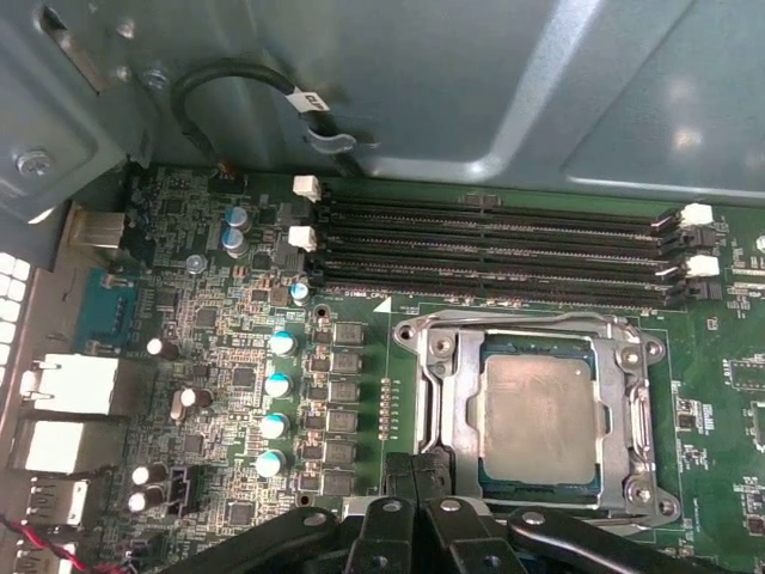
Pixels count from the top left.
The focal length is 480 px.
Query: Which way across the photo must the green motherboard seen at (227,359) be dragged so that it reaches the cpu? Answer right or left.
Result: Right.
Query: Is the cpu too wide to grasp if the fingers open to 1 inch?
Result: Yes.
